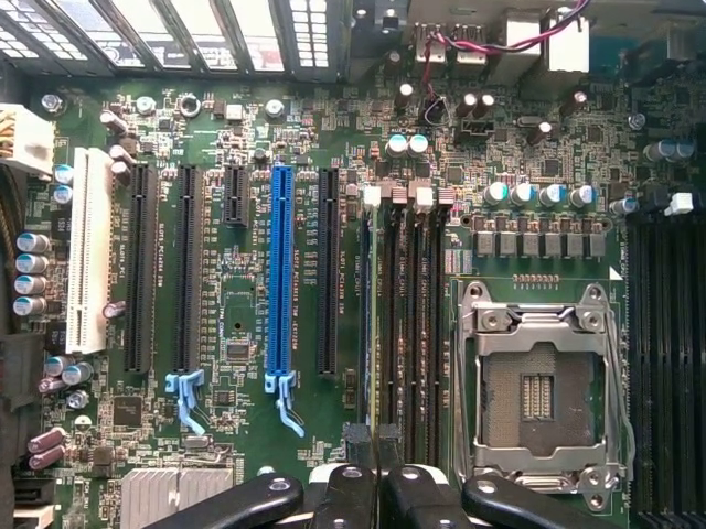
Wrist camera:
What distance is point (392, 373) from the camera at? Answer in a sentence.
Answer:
That's 19.3 cm.
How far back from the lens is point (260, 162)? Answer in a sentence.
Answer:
It's 19.8 cm away.
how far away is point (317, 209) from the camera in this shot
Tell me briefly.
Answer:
About 19.7 cm from the camera.
